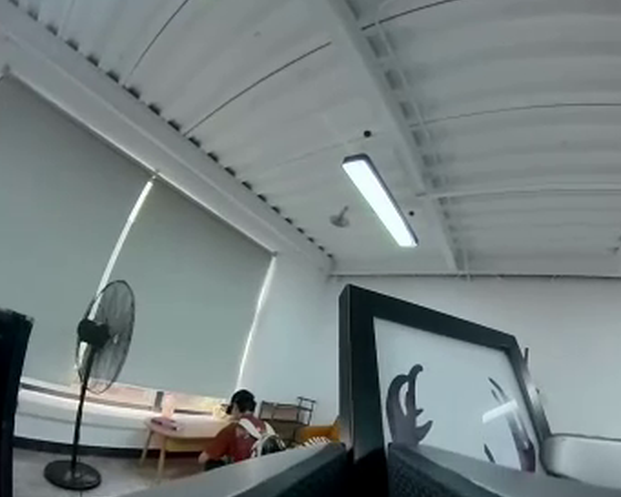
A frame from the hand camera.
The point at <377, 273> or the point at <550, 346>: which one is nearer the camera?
The point at <550, 346>.
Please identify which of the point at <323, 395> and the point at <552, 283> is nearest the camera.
The point at <552, 283>.
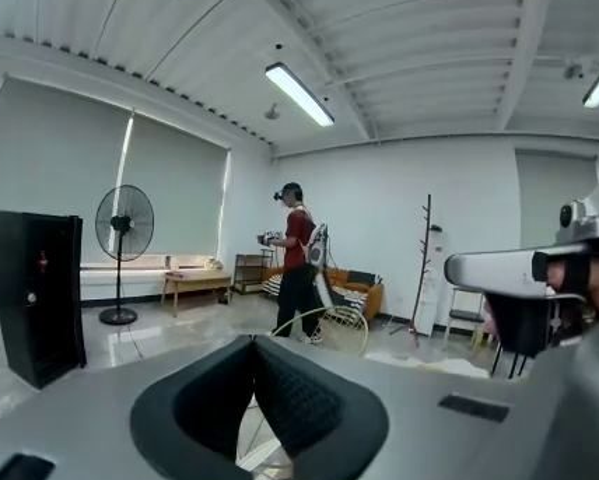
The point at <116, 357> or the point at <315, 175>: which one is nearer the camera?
The point at <116, 357>.
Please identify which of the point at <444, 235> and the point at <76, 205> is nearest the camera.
The point at <76, 205>.
